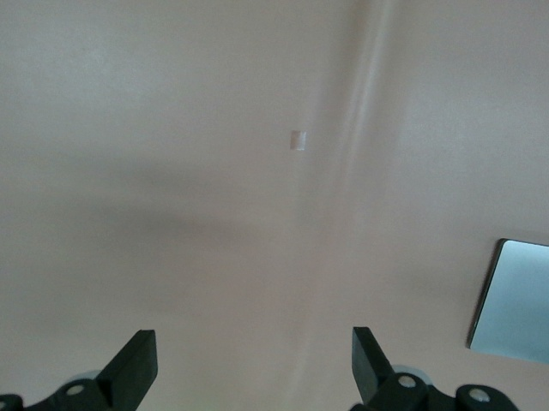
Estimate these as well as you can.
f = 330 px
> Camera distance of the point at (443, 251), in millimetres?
Roughly 561 millimetres.
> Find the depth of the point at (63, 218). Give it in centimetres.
Roughly 57.6 centimetres.
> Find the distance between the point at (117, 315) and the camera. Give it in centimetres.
Roughly 61.0 centimetres.
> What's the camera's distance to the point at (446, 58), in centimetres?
Roughly 49.9 centimetres.
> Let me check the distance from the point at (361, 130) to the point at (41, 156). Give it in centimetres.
Roughly 53.3 centimetres.
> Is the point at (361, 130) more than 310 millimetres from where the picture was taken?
Yep.
